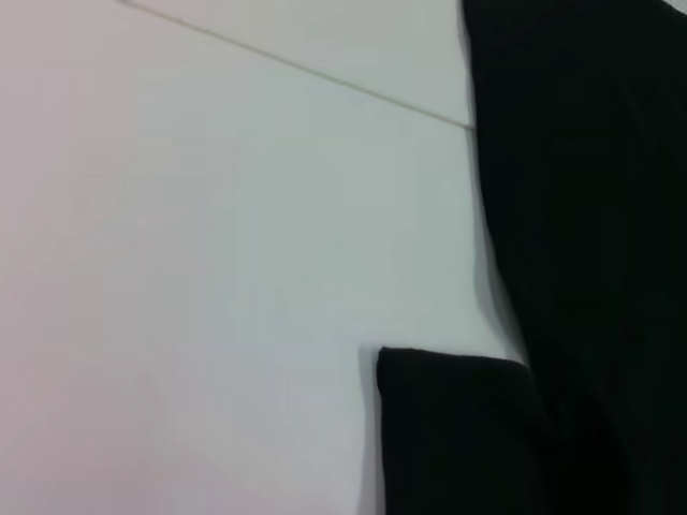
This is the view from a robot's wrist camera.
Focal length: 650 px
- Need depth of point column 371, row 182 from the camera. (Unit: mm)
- 313 millimeters
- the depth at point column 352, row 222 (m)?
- 0.294 meters
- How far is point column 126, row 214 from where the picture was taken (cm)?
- 24.8 centimeters
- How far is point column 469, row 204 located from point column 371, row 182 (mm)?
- 55 millimeters
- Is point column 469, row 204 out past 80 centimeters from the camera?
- No
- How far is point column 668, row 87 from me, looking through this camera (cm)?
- 48.2 centimeters
